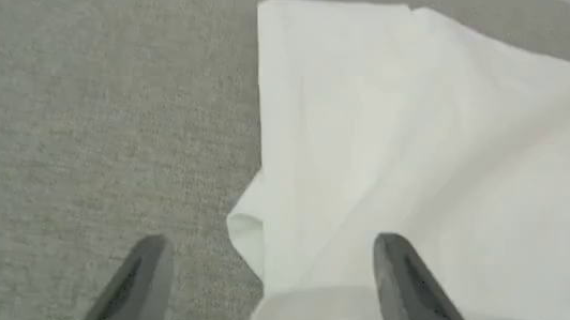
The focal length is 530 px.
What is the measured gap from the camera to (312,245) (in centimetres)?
15.7

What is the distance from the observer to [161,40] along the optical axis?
0.223 metres

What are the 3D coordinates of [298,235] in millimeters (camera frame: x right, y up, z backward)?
(4, -23, -159)

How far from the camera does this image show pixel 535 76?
0.744 feet

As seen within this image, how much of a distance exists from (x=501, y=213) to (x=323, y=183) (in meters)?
0.066

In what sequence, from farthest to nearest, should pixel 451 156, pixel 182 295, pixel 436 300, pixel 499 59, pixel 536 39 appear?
pixel 536 39 > pixel 499 59 > pixel 451 156 > pixel 182 295 > pixel 436 300

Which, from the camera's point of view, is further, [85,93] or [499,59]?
[499,59]

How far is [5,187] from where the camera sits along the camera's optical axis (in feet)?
0.532

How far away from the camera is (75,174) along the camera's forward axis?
0.171 metres

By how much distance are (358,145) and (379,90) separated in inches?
1.18

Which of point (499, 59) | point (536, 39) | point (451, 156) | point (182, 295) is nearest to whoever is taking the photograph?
point (182, 295)

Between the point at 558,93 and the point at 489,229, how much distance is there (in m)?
0.084

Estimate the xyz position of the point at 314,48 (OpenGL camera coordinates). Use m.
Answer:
(0.012, 0.045, -0.216)

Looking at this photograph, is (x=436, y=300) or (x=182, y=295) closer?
(x=436, y=300)

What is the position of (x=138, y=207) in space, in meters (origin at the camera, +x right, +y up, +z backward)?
(-0.047, -0.015, -0.170)

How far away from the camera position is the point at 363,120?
0.194 metres

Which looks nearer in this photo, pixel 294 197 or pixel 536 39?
pixel 294 197

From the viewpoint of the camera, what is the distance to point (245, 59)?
0.752 feet

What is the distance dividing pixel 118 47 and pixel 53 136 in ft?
0.170

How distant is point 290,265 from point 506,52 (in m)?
0.148

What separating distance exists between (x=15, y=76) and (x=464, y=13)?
265mm

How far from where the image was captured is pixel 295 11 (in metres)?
0.231

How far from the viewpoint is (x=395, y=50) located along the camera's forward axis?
22.0 centimetres
